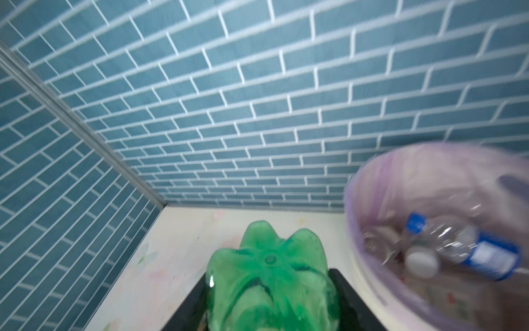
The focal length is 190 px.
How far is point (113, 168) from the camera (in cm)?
73.6
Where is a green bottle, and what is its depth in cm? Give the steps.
Location: (250, 271)
Edges: (206, 275), (328, 275)
Apparent size = 328 - 206 = 122 px
Actual size ~ 4.9 cm
Depth = focal length * actual size / apparent size = 190 * 4.9 / 122 = 7.6 cm
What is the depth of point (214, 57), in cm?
38.6
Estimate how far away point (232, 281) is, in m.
0.071
